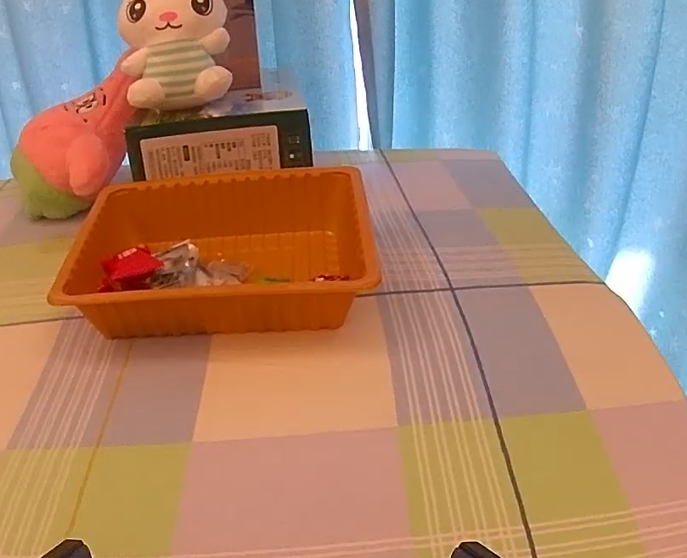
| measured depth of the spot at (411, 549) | 13.9 in. |
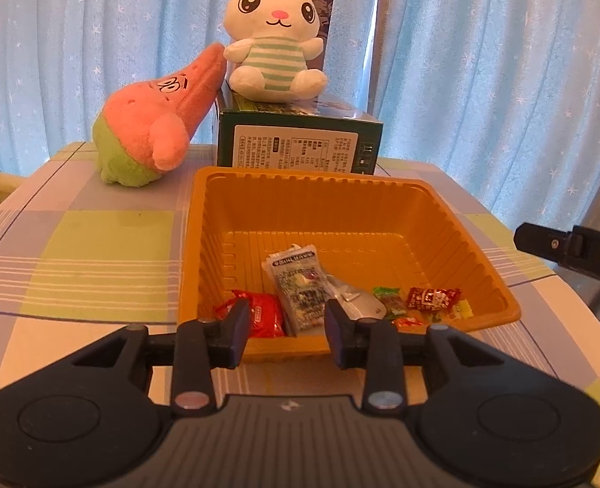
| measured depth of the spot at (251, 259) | 13.1 in. |
